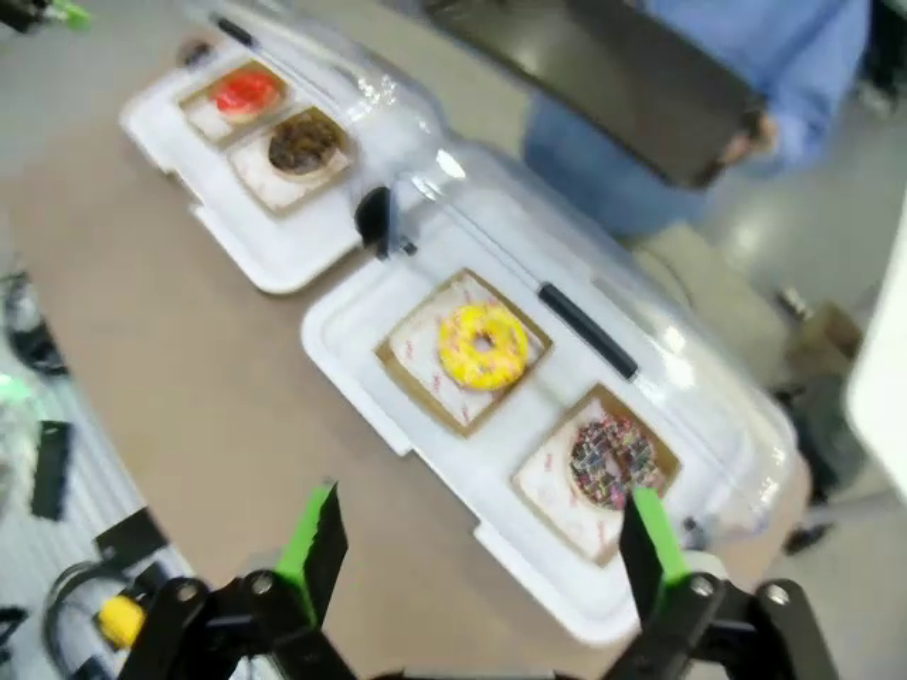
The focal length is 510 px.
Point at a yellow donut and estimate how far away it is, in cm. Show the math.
Pixel: (492, 367)
Edges: (438, 347), (527, 347)
Span in the image = 527 − 438 = 89 px
True span ≈ 9.2 cm
Depth = focal length × true span / span in the image = 510 × 9.2 / 89 = 52.7 cm
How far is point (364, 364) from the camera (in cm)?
52.7
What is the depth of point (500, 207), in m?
0.39
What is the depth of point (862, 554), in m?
1.29
